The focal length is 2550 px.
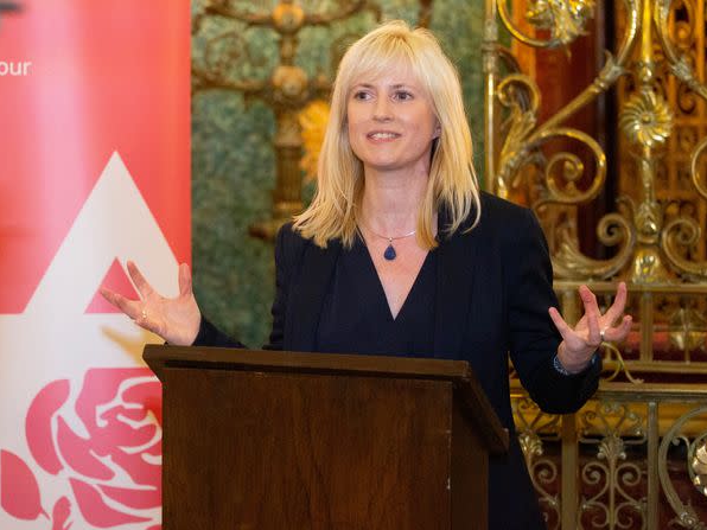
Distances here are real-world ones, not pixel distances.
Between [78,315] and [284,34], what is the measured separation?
4494mm

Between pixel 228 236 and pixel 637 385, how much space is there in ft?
13.9

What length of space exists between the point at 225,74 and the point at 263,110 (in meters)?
0.24

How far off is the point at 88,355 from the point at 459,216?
197 centimetres

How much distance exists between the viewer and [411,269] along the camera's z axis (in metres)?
5.12

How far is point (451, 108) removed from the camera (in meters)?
5.15

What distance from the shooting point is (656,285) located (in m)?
7.67

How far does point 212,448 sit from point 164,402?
173mm

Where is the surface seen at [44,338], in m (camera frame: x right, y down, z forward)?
(-0.81, 0.19, 6.72)

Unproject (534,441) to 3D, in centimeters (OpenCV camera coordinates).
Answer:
(55, 53, 772)

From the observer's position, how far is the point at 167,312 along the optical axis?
4965mm

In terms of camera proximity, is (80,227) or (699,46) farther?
(699,46)

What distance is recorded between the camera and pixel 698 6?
11.6 meters

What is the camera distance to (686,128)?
1211 cm

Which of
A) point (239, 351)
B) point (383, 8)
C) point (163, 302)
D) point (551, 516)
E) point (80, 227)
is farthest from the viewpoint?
point (383, 8)

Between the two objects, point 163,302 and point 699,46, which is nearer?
point 163,302

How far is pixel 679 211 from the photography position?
39.4 ft

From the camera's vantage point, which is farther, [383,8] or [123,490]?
[383,8]

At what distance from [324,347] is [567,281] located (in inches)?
117

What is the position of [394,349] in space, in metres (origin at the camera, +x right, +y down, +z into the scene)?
(0.08, 0.16, 4.85)

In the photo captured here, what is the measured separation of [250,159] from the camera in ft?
37.7

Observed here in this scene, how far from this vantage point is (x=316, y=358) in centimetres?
374

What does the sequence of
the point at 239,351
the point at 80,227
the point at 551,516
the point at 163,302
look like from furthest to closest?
1. the point at 551,516
2. the point at 80,227
3. the point at 163,302
4. the point at 239,351
